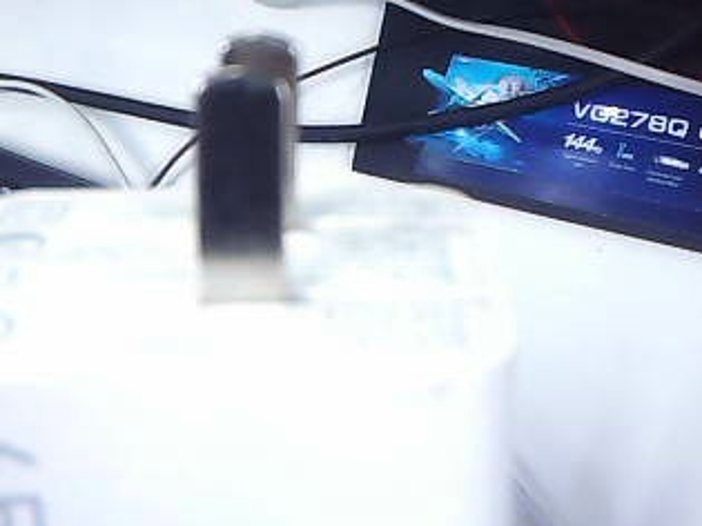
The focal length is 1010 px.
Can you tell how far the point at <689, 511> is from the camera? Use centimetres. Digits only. 39
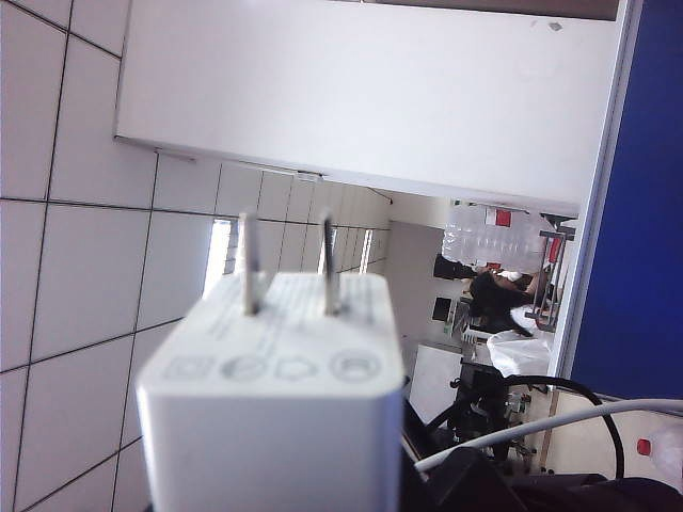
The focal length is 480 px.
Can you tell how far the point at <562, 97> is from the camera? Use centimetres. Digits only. 172
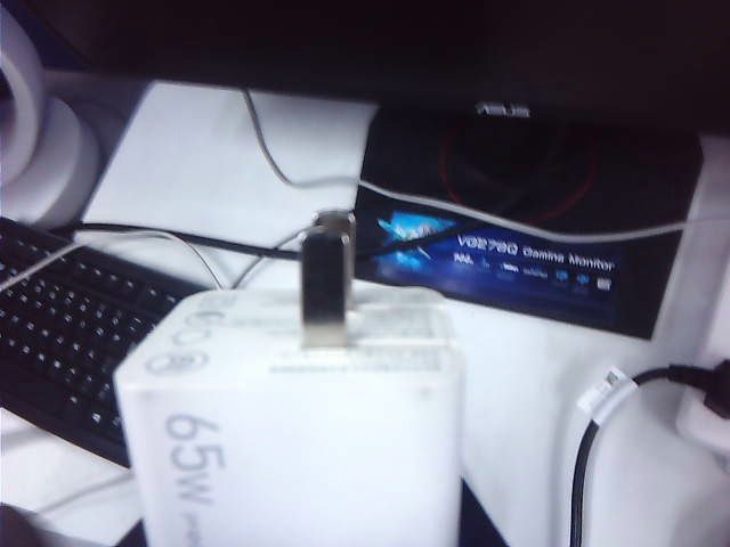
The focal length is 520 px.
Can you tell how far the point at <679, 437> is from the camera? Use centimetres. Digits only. 34
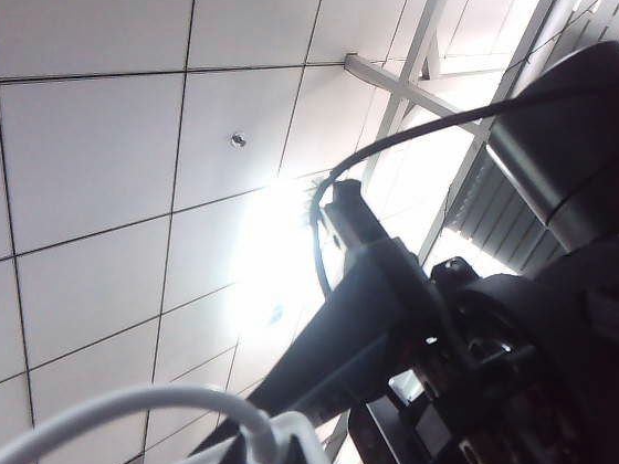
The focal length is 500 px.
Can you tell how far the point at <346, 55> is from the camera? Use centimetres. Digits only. 209
